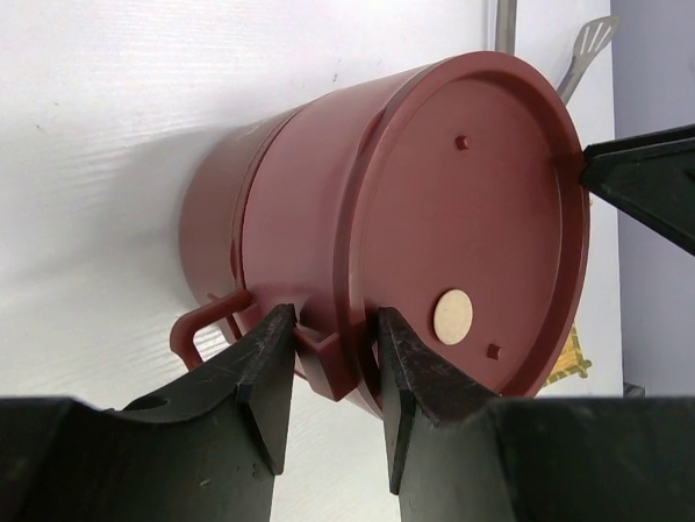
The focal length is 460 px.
### Pixel (15, 388) closer than pixel (645, 19)?
yes

### depth of pixel (394, 324)
Answer in centimetres.
12.0 centimetres

### Say which is more distant from the camera: pixel (438, 137) or pixel (113, 85).
pixel (113, 85)

### Tell me the distance from the viewpoint to pixel (40, 372). Answer in centimetres.
22.3 centimetres

### What's the depth of pixel (101, 372) in this frame (centimetres)?
23.9 centimetres

### Give an estimate of the distance between pixel (645, 19) and pixel (394, 324). Answer in centimetres.
66.4 centimetres

